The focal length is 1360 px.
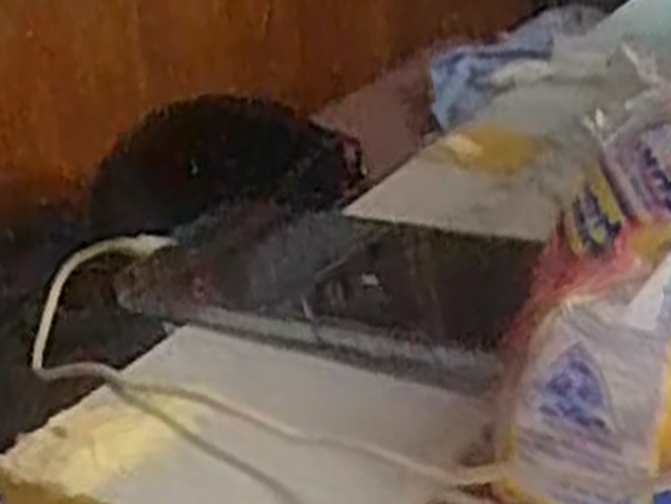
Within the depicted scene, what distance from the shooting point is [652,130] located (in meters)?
0.344

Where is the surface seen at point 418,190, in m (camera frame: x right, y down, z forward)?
(0.035, -0.026, 0.577)

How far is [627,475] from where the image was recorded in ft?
1.013

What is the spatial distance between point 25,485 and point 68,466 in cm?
1.3

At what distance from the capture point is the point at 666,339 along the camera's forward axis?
295 millimetres

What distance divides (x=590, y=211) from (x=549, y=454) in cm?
7.0

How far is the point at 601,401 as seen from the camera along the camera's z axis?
1.009 ft

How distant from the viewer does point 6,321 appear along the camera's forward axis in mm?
689

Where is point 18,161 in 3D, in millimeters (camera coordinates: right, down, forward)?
(-234, -66, 1031)

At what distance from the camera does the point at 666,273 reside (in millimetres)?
298

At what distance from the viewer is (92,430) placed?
1.345 feet

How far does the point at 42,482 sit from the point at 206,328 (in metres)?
0.091

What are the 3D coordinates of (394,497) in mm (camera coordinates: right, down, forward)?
(16, 66, 360)

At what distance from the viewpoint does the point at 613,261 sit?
1.104 feet

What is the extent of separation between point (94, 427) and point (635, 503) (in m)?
0.175

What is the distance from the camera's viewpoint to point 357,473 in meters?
0.367

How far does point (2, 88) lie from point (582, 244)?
0.668 metres
